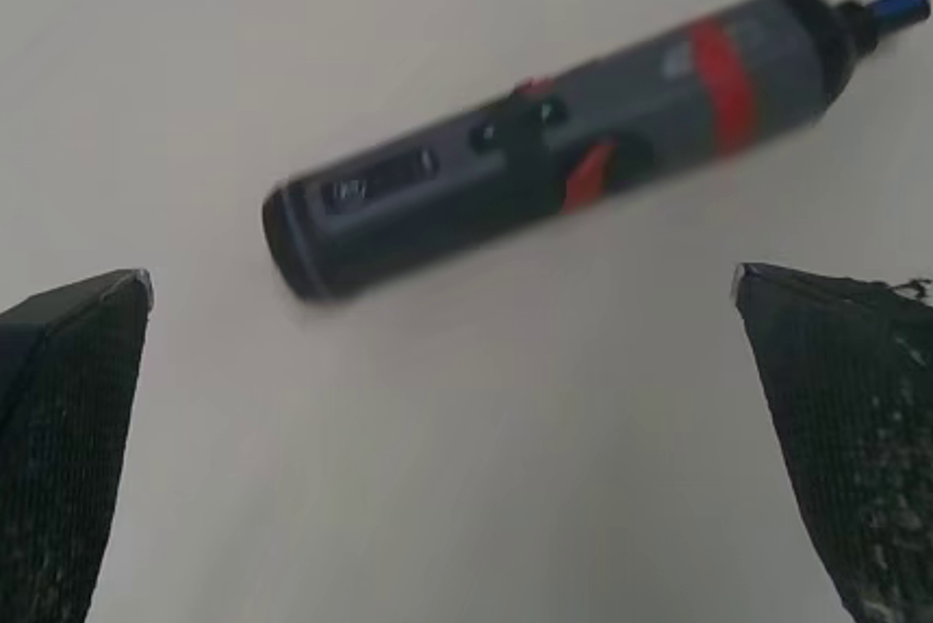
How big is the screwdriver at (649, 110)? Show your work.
Physical size ≈ 17.1 cm
Edge pixels: (272, 253), (930, 5)
Apparent size = √((930 - 272)² + (253 - 5)²) = 703 px
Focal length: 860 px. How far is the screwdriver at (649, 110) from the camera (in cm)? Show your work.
Distance = focal length · physical size / apparent size = 860 · 17.1 / 703 = 20.9 cm
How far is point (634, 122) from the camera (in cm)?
20.1
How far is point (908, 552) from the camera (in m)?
0.070
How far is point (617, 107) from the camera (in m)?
0.202
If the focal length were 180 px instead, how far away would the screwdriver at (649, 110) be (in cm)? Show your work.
Distance = focal length · physical size / apparent size = 180 · 17.1 / 703 = 4.4 cm
